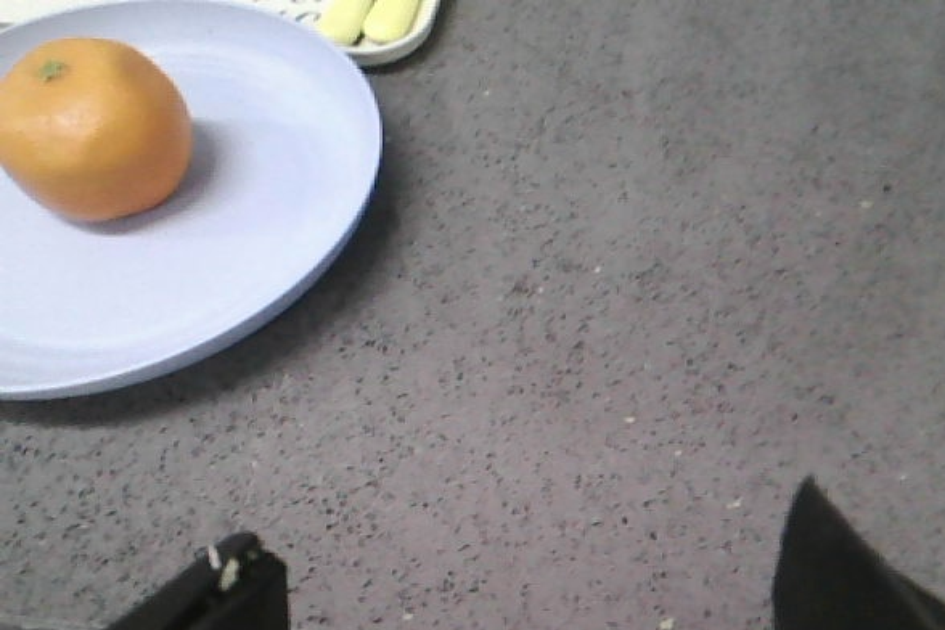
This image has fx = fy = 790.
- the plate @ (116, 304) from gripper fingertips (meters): 0.254
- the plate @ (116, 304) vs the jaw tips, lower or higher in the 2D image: higher
